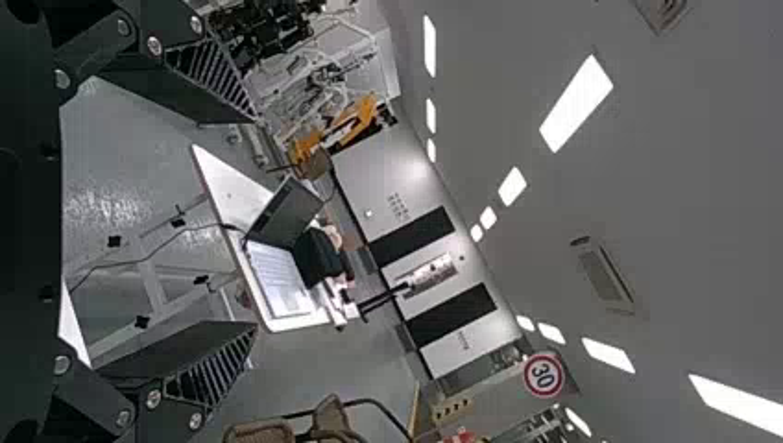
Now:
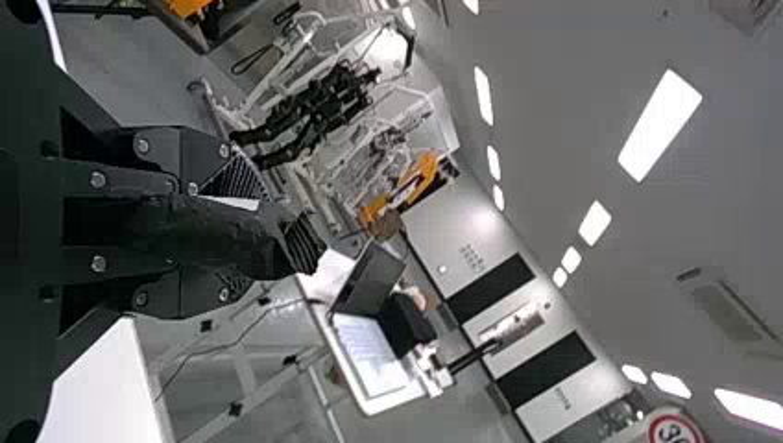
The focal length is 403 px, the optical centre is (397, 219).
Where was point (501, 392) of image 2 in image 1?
[408, 331]
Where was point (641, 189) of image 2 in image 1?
[555, 160]
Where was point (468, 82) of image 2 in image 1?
[416, 27]
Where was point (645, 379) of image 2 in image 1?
[533, 327]
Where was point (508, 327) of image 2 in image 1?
[424, 275]
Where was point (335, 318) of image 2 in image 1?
[248, 244]
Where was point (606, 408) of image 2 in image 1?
[498, 351]
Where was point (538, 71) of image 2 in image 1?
[483, 30]
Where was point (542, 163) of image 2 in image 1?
[474, 123]
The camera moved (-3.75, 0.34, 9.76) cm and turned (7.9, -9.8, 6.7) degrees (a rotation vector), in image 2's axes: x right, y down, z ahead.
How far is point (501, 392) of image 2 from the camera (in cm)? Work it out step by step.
Same point in image 1: (408, 331)
Lens distortion: small
Corrected for the turn = (408, 331) rotated by (-7.9, 9.8, -6.7) degrees = (498, 391)
Disparity in x = 498 − 501 = -3 px, too small to triangulate
Depth by eye ≈ 936.5 cm
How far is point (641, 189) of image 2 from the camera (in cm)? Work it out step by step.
Same point in image 1: (555, 160)
Lens distortion: small
Corrected for the turn = (555, 160) rotated by (-7.9, 9.8, -6.7) degrees = (632, 190)
Disparity in x = 632 − 641 = -9 px, too small to triangulate
Depth by eye ≈ 358.2 cm
